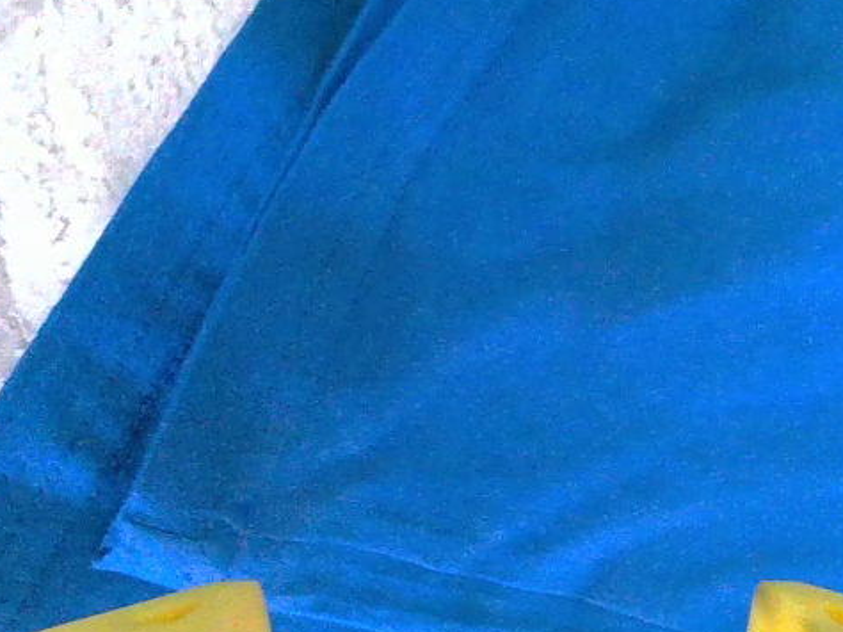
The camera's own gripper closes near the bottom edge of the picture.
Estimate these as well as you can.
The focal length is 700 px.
In the tool frame, where vertically is the blue t-shirt @ (596, 287) compared with the gripper's line of pointing (centimetres)? Return JSON. Positive means up.
Answer:
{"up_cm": 2.7}
The gripper must shift which way to line up with the blue t-shirt @ (596, 287), left or right? Return JSON.
Answer:
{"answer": "right"}
How far to go forward till I'm level with the blue t-shirt @ (596, 287) (centimetres)? Return JSON.
Answer:
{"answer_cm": 5.5}
